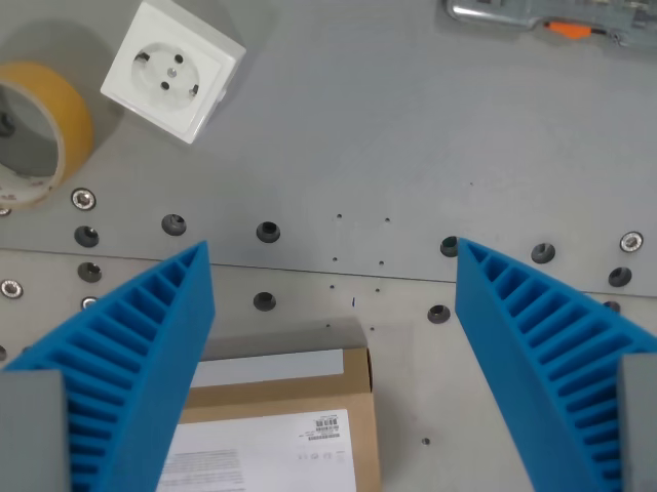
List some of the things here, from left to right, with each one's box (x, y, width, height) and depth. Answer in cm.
yellow tape roll: [0, 63, 93, 146]; 39.7 cm
white power socket: [101, 0, 144, 144]; 38.6 cm
cardboard box: [169, 347, 212, 145]; 46.1 cm

